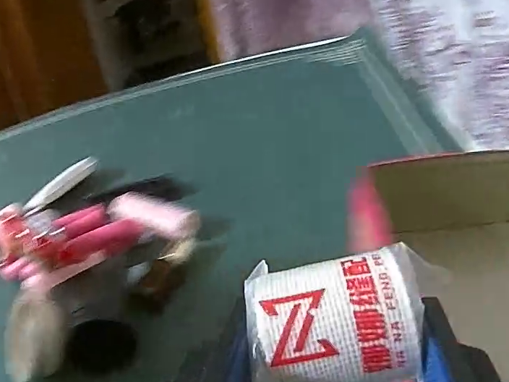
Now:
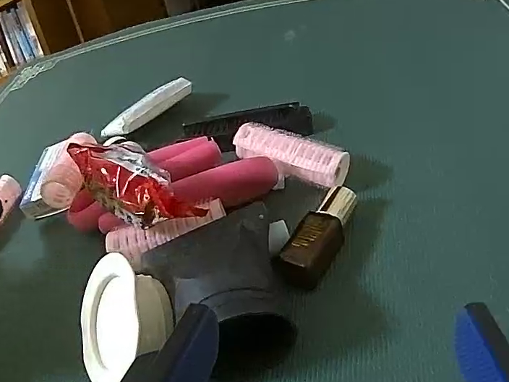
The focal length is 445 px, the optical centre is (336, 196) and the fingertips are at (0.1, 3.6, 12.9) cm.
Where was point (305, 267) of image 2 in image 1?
[151, 297]
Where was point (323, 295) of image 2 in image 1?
[168, 318]
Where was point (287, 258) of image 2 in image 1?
[138, 291]
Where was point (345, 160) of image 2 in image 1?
[192, 217]
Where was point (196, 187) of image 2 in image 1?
[81, 244]
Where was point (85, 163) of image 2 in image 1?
[12, 230]
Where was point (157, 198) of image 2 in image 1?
[57, 253]
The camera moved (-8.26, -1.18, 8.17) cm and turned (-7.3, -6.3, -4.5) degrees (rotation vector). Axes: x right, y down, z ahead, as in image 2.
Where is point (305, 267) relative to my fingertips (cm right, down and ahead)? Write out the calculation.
Match in image 1: (151, 297)
Lens distortion: too large to triangulate
Estimated depth ≈ 21.0 cm
Right of the camera = (x - centre x) × depth / focal length = (305 - 336) × 21.0 / 445 = -1.5 cm
Down from the camera = (y - centre y) × depth / focal length = (267 - 196) × 21.0 / 445 = 3.4 cm
From the fingertips = (right, down, depth) - fingertips = (-1.5, 3.4, 21.0) - (0.1, 3.6, 12.9) = (-1.6, -0.2, 8.1) cm
Between the fingers? no
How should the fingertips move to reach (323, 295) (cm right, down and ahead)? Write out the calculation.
Match in image 1: (168, 318)
Lens distortion: too large to triangulate
Estimated depth ≈ 21.7 cm
Right of the camera = (x - centre x) × depth / focal length = (323 - 336) × 21.7 / 445 = -0.6 cm
Down from the camera = (y - centre y) × depth / focal length = (295 - 196) × 21.7 / 445 = 4.8 cm
From the fingertips = (right, down, depth) - fingertips = (-0.6, 4.8, 21.7) - (0.1, 3.6, 12.9) = (-0.7, 1.2, 8.8) cm
Between the fingers? no
